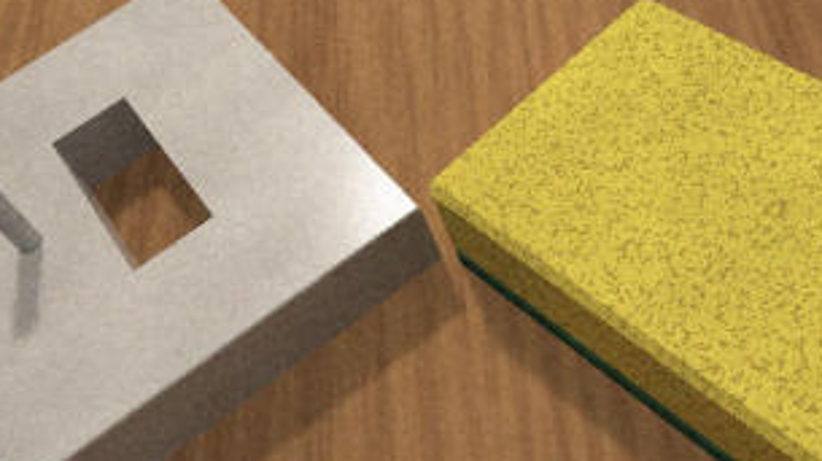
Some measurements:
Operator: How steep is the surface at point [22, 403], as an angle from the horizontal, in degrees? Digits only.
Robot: 0
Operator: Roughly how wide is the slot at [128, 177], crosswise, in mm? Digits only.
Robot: 22
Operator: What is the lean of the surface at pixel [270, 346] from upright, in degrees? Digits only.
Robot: 0
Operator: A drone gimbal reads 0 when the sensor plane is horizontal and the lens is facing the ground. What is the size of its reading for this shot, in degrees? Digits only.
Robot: 41
